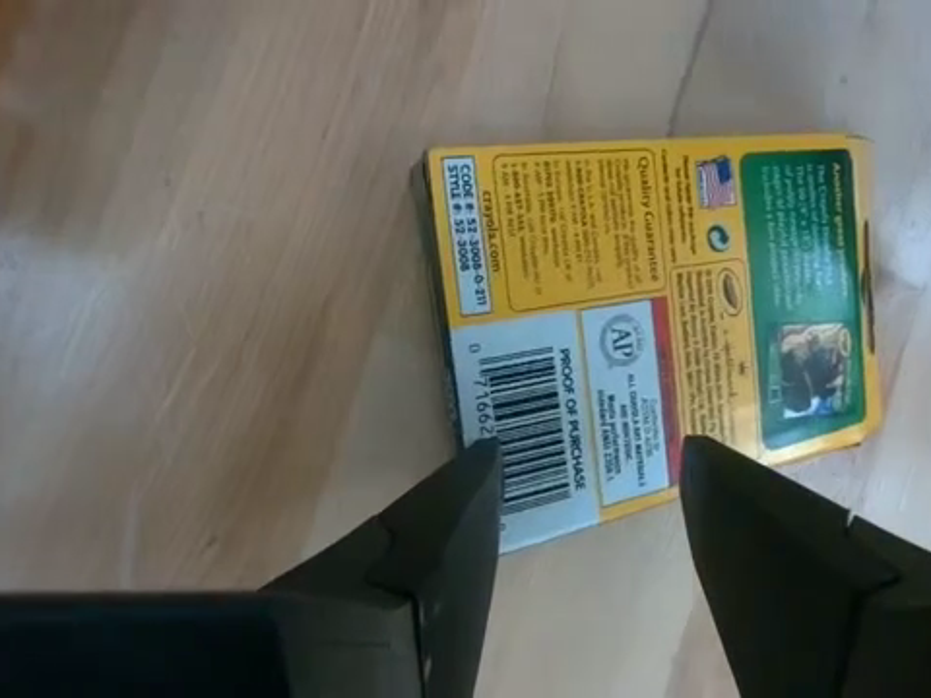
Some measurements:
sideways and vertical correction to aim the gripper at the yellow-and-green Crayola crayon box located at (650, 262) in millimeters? right by 11 mm and up by 30 mm
